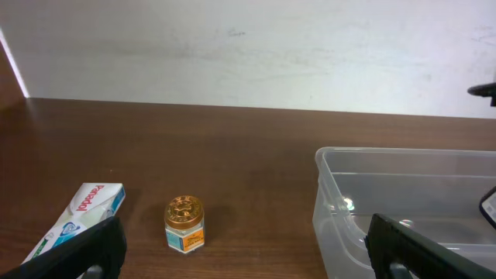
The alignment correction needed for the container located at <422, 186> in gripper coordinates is 21.4 cm right and 11.5 cm down.
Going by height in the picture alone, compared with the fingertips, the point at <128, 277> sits lower.
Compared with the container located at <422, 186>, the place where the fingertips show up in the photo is lower.
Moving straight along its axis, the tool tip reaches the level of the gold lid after 12.4 cm.
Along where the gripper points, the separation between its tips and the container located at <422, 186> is 18.1 cm.
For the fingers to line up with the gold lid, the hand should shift 6.7 cm left.
